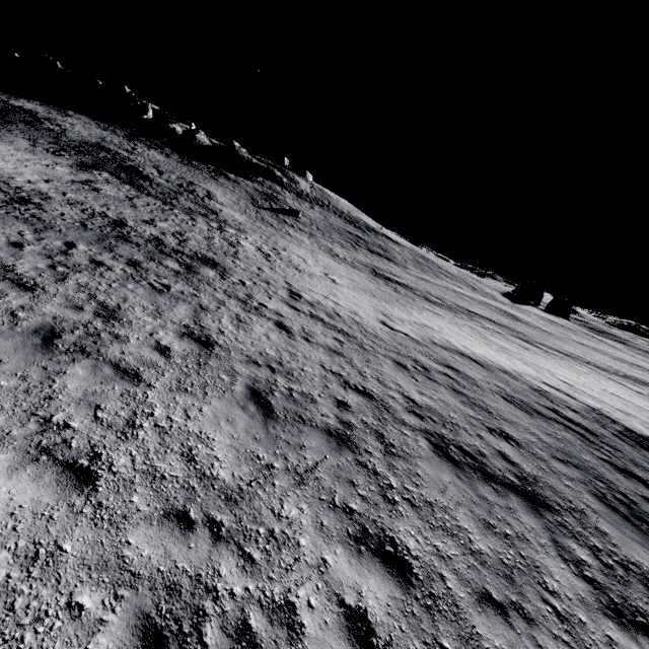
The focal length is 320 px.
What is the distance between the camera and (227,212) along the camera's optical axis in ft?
107

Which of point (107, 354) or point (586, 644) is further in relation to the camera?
point (107, 354)

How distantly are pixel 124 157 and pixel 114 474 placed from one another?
4225cm

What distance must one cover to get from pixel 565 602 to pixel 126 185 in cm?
3377

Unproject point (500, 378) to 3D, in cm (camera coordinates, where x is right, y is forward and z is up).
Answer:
(728, 1343, -225)

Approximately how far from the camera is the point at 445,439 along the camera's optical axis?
7500mm

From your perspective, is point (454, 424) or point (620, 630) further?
point (454, 424)

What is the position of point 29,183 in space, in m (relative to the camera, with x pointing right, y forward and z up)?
(-16.21, 17.86, 7.79)

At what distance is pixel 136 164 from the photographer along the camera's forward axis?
35094mm

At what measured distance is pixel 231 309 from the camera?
10.5 m

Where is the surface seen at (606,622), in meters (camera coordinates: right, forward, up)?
(4.01, 4.61, -4.23)

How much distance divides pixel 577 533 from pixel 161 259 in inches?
587

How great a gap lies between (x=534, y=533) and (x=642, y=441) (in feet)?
33.8

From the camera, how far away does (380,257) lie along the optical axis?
4662 centimetres

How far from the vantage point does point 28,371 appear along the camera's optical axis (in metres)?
5.05

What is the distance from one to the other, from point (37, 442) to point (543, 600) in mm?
7067

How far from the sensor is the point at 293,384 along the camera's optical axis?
7406 mm

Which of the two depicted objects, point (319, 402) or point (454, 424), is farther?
point (454, 424)

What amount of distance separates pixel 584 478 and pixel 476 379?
4518 millimetres

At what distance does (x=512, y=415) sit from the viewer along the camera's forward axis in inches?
401

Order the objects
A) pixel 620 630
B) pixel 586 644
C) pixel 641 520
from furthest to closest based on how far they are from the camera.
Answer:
pixel 641 520, pixel 620 630, pixel 586 644

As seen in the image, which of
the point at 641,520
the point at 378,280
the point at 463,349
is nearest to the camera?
the point at 641,520

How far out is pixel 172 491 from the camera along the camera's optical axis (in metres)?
4.09
